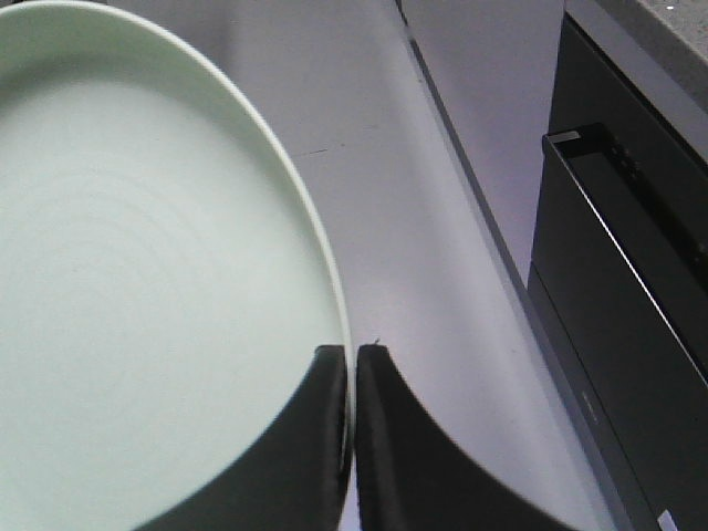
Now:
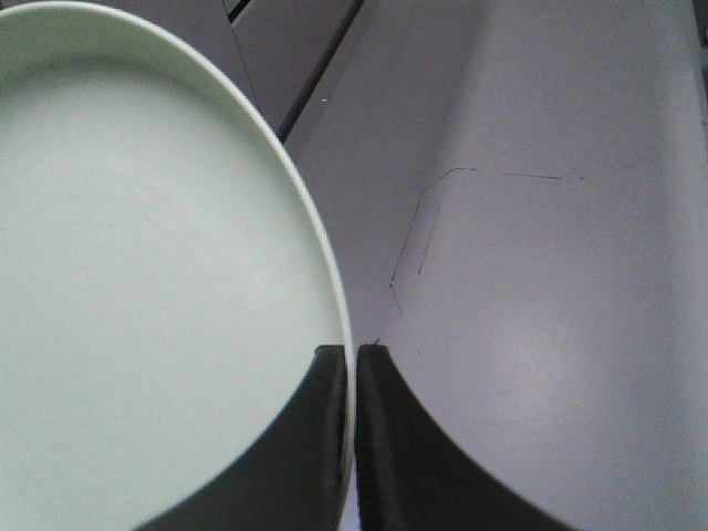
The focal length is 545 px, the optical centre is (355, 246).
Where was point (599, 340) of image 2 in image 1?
[382, 257]
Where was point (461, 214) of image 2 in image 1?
hidden
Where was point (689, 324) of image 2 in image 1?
[442, 224]
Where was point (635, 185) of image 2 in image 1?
[382, 138]
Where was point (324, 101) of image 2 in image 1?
hidden
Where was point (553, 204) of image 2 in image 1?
[325, 169]
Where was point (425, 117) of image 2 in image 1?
hidden
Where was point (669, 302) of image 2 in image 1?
[425, 213]
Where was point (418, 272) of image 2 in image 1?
hidden
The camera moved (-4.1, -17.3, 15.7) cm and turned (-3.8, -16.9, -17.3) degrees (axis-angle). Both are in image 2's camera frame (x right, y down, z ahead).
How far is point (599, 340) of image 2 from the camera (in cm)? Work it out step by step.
Same point in image 1: (382, 257)
Lens distortion: small
Corrected for the turn = (382, 257) rotated by (3.8, 16.9, 17.3) degrees = (549, 254)
Disparity in y = 254 - 340 = -86 px
Pixels from centre = 254 - 246 = 8 px
Depth = (focal length · move down - pixels from centre · move ahead) / disparity = (545 · (-17.3) - 8 · 15.7) / (-86) = (-9428.5 - 125.6) / (-86) = -9554.1 / (-86) = 111.1 cm
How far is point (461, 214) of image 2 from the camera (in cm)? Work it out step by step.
Same point in image 1: hidden, so can't triangulate
Depth by eye ≈ 145.5 cm
